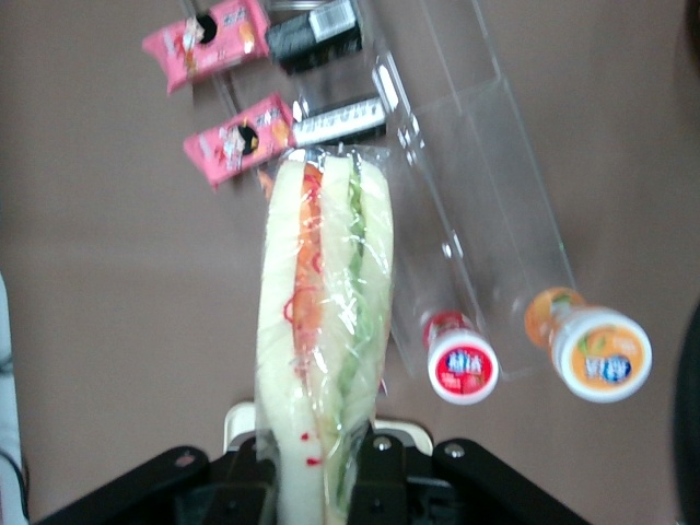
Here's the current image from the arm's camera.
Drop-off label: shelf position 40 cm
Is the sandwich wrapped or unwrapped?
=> The sandwich is wrapped in clear plastic.
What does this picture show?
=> It shows a wrapped sandwich by a black gripper, with pink packets, small containers and clear plastic dividers around it.
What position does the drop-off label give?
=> 40 cm
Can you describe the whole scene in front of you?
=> A wrapped sandwich is near the middle, just above my black gripper, over a plain brownish-grey surface. Behind it are clear plastic dividers, with two pink packets and two dark items with white labels towards the top left. Two small containers with round printed tops, one red and one orange, are on the right.
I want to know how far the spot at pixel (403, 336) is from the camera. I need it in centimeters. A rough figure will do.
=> 51 cm, roughly.
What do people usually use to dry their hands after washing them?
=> A towel
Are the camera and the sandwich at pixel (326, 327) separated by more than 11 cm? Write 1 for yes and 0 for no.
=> 1
